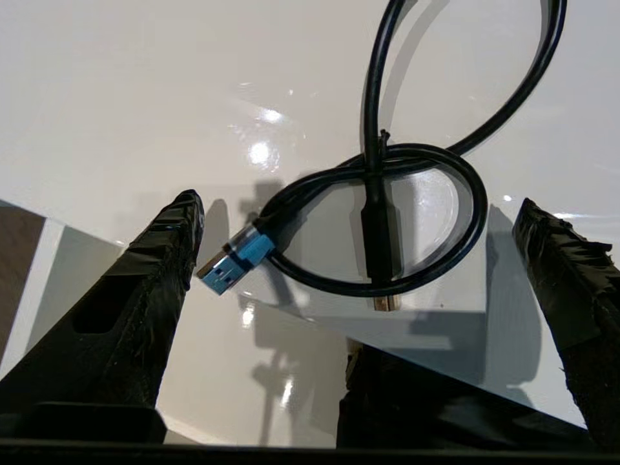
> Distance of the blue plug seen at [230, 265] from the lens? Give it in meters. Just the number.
0.130
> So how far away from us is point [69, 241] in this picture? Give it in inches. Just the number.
9.2
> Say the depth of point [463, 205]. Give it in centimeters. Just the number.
13.5
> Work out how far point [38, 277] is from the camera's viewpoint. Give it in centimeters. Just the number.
23.1
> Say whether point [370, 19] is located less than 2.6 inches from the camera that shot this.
No.
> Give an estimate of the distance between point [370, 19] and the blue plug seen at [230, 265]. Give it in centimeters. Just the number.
9.3
